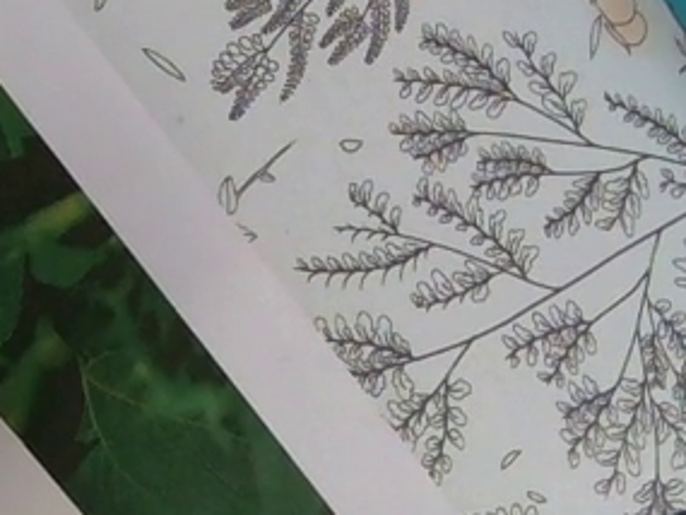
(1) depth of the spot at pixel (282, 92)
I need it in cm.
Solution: 18.0 centimeters, roughly.
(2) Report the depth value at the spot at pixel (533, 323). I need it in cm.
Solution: Roughly 19.6 centimeters.
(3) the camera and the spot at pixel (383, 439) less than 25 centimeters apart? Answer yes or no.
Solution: Yes.
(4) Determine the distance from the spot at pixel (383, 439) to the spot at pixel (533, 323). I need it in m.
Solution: Roughly 0.039 meters in a straight line.
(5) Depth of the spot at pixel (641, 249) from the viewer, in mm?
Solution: Approximately 209 millimeters.
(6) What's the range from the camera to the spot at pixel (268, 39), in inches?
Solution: Approximately 7.1 inches.
